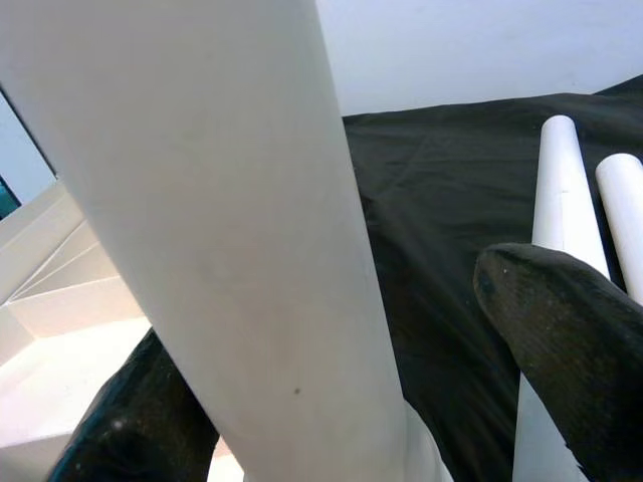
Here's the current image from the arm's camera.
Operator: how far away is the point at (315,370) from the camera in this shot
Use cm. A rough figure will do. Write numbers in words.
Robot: six centimetres
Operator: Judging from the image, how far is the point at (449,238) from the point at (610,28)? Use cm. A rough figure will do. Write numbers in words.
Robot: thirty-five centimetres
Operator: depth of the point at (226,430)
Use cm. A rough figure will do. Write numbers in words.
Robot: seven centimetres
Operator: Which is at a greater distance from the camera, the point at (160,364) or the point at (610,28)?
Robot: the point at (610,28)
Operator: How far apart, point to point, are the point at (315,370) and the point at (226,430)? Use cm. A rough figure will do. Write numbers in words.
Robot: two centimetres
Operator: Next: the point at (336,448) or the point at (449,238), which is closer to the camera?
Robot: the point at (336,448)
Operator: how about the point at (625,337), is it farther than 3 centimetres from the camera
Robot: yes
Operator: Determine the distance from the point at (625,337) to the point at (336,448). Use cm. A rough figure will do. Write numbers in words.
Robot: five centimetres
